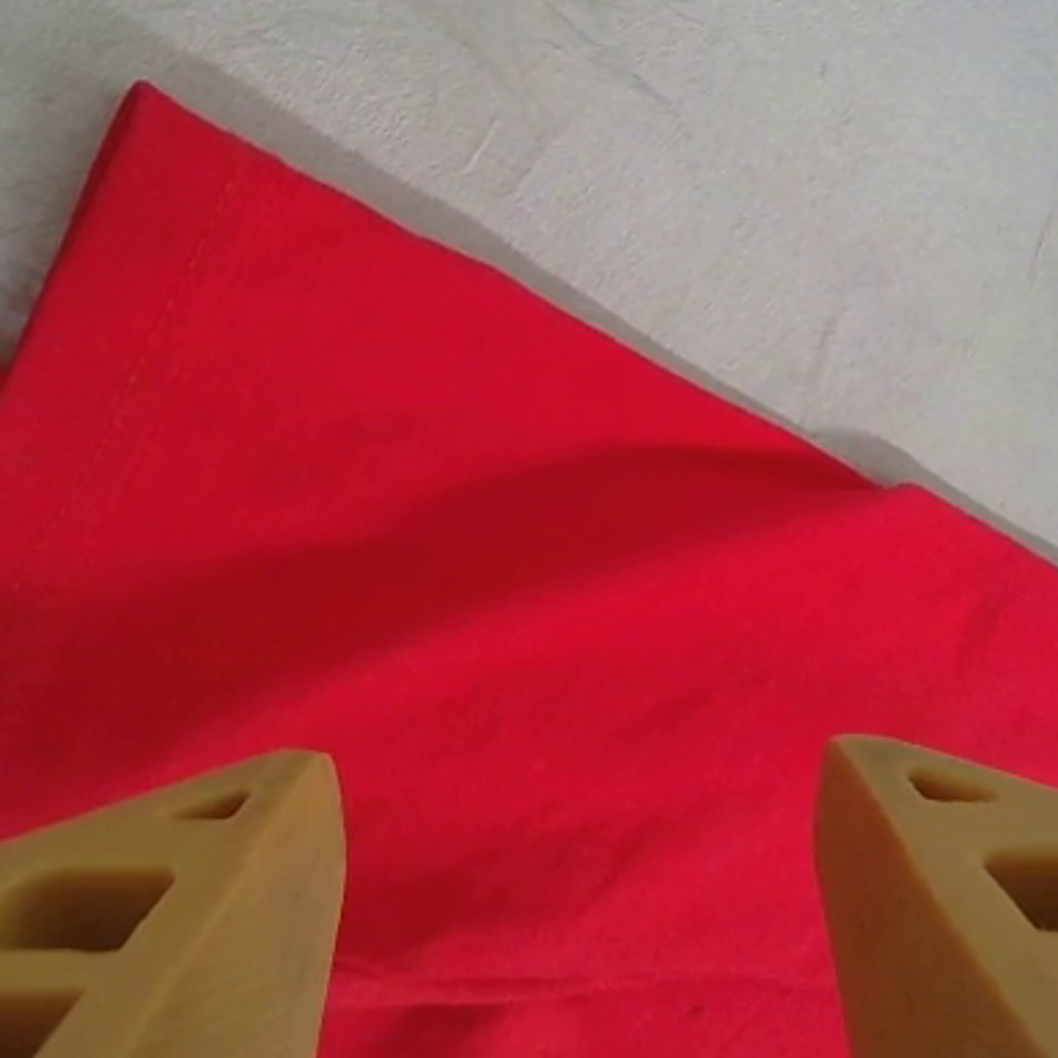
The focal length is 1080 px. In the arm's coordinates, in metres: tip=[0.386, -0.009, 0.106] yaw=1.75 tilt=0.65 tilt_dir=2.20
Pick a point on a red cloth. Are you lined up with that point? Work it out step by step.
Red cloth: at (300, 485)
Going straight down, the gripper lands at: (256, 539)
Gap right in the image ≈ 0.008 m
Gap up in the image ≈ 0.008 m
Image right, in the arm's axes = (cos(yaw), sin(yaw)) = (cos(1.75), sin(1.75)) = (-0.178, 0.984)
Image up, in the arm's axes = (-sin(yaw), cos(yaw)) = (-0.984, -0.178)
Move = gap right × image right + gap up × image up = 0.008 × (-0.178, 0.984) + 0.008 × (-0.984, -0.178) = (-0.009, 0.006) m
New position = tip + move = (0.386, -0.009) + (-0.009, 0.006) = (0.377, -0.003) m
Length of the move = √((-0.009)² + 0.006²) = 0.011 m
Lined up (within 0.02 m)? 0.011 < 0.02, so yes
